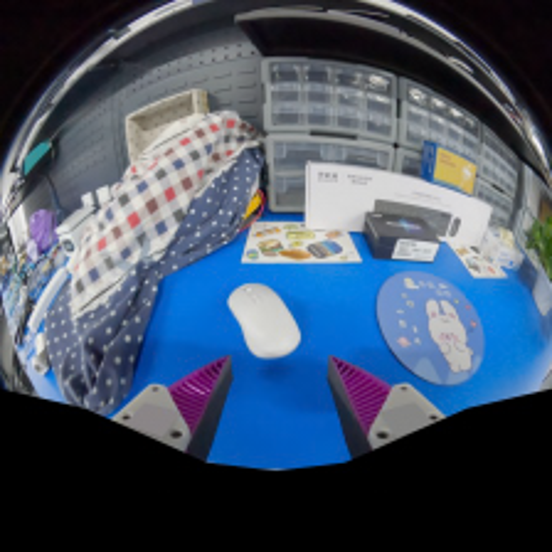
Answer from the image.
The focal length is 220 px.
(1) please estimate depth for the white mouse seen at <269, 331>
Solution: 23.7cm
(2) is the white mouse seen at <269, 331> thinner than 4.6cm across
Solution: no
